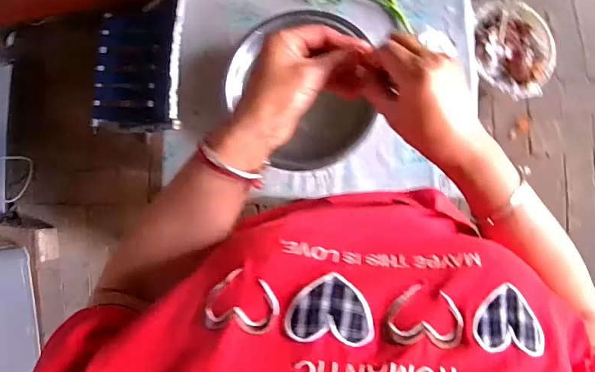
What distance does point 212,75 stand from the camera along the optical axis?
3.233 ft

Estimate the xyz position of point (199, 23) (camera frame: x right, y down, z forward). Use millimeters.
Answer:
(-218, -355, 972)

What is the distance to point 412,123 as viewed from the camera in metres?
0.355

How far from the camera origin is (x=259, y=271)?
276 millimetres

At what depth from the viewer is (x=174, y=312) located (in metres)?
0.265

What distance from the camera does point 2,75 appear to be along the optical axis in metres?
1.414

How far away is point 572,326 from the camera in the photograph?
0.265m

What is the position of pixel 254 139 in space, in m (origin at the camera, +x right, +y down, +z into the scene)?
(-0.035, -0.038, 0.381)

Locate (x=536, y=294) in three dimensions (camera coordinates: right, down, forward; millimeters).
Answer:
(149, 72, 262)

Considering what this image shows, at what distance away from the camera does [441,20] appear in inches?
37.15

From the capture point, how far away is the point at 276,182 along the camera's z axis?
990mm

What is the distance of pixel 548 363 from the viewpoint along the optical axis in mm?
230
